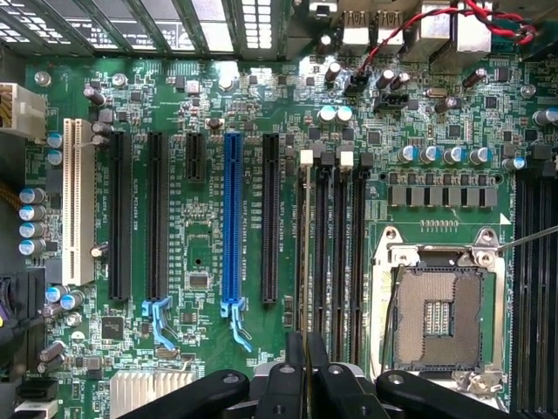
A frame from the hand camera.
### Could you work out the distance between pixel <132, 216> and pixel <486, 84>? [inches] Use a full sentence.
Going straight from pixel <132, 216> to pixel <486, 84> covers 8.5 inches.

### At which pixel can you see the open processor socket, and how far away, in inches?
<436, 319>, 7.7 inches

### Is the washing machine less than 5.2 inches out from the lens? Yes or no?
The camera can't see the washing machine from here.

